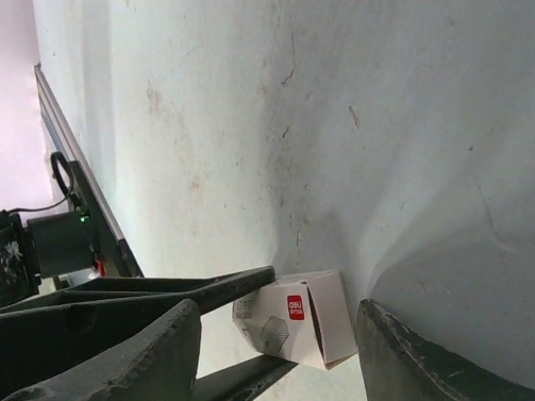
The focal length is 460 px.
Q: Quick one: lateral offset from the jaws to the small white cardboard box at [293, 317]?
A: right 0.5 cm
